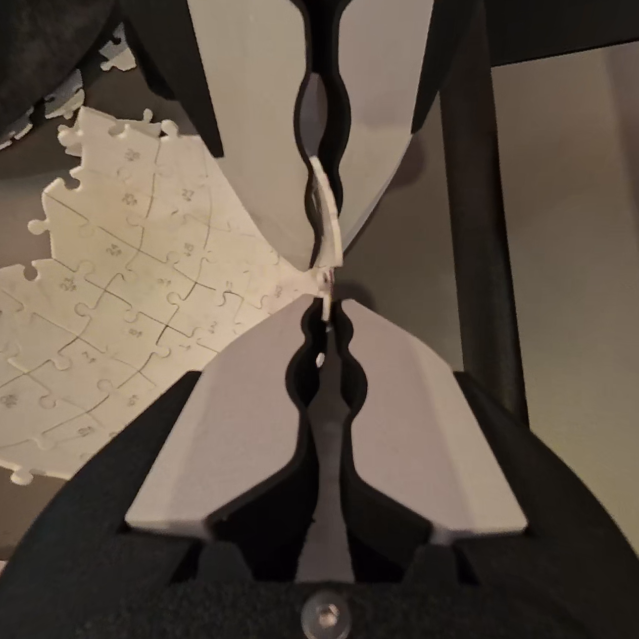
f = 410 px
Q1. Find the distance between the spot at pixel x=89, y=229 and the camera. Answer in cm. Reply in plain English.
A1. Somewhere near 17.3 centimeters.

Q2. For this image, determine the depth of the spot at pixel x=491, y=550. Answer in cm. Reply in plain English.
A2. It's about 5.8 centimeters away.

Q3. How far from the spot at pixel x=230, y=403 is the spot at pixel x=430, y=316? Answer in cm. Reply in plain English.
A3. About 11.7 centimeters.

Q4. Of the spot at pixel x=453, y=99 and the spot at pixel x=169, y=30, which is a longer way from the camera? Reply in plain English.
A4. The spot at pixel x=453, y=99 sits farther back.

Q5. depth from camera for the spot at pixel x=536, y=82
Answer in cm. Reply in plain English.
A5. Around 19.2 centimeters.

